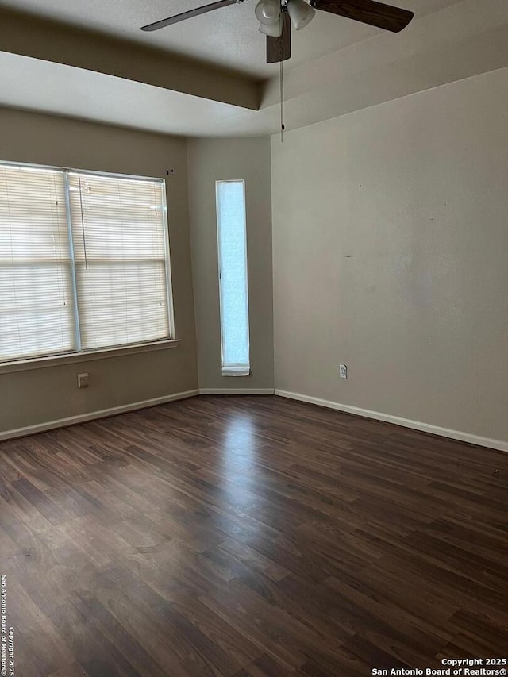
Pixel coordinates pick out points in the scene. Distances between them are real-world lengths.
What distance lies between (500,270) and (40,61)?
128 inches

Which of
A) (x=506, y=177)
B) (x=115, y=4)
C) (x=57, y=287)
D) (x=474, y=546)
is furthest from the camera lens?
(x=57, y=287)

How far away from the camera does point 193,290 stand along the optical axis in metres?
5.07

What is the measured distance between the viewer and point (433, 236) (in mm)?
3637

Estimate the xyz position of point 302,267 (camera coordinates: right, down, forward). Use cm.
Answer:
(47, -69, 462)

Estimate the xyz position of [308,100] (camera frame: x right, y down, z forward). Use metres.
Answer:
(0.42, -1.83, 3.70)

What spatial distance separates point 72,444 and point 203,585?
84.7 inches

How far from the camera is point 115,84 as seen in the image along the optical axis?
330 cm

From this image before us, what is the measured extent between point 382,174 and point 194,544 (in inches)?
122

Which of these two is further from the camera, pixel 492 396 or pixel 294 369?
pixel 294 369

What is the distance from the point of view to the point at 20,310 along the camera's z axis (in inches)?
155

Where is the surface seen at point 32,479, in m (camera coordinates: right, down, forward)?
(-1.47, 0.94, 3.20)

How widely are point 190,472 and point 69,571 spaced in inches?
44.0

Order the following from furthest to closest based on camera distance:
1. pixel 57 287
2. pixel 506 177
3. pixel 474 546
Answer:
pixel 57 287, pixel 506 177, pixel 474 546

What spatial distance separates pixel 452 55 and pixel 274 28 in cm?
138

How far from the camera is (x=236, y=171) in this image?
4.79m

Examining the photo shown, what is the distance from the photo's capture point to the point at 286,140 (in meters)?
4.58

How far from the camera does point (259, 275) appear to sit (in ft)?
16.1

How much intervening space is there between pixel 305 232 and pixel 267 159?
0.87 metres

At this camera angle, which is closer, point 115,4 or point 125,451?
point 115,4

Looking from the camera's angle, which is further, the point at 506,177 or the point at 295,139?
the point at 295,139

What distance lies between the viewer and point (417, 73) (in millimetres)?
3229

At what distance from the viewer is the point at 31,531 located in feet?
8.40
